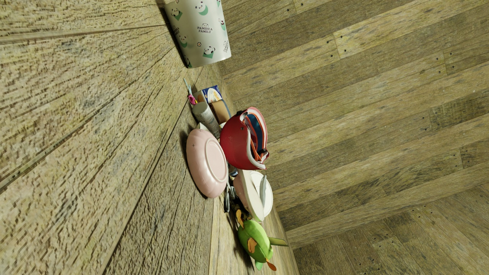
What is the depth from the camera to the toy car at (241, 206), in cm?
123.7
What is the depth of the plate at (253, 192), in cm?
138.5
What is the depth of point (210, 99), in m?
1.337
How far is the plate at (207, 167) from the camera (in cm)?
93.9
